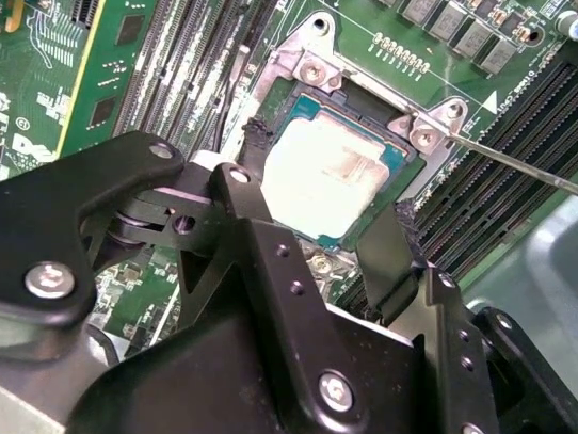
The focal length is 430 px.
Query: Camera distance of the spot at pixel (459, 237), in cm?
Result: ~17.9cm
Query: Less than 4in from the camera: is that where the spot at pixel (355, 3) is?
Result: no
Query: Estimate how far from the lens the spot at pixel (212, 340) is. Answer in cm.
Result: ~6.7cm
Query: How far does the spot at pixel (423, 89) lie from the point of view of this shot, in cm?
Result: ~14.7cm
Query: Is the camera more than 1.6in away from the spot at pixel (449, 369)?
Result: yes
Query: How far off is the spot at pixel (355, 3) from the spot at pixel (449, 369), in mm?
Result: ~111mm
